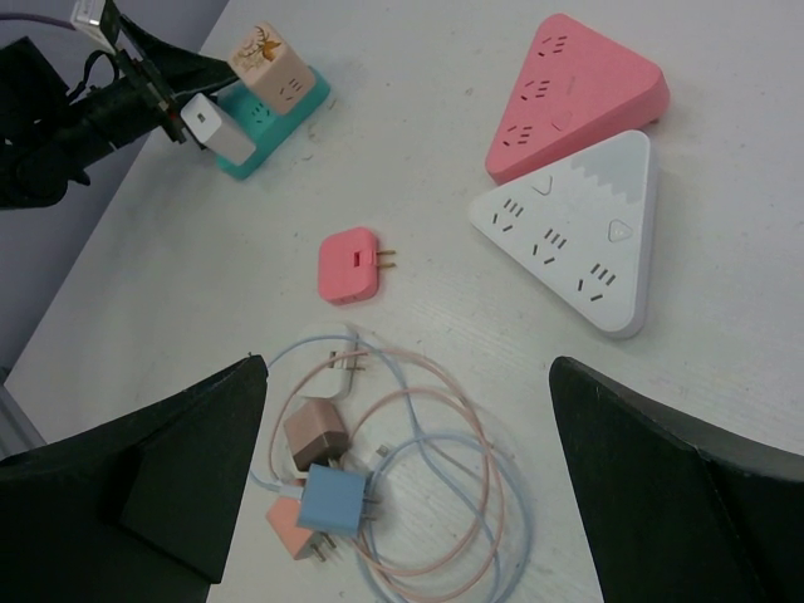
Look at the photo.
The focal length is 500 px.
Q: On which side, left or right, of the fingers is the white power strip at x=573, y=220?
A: right
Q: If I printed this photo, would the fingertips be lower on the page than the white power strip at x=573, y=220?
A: Yes.
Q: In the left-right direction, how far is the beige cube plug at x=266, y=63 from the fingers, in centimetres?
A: Should be 14.0 cm to the left.
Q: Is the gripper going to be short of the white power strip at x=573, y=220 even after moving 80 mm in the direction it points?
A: Yes
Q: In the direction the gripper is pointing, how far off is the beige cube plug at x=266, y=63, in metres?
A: Around 0.404 m to go.
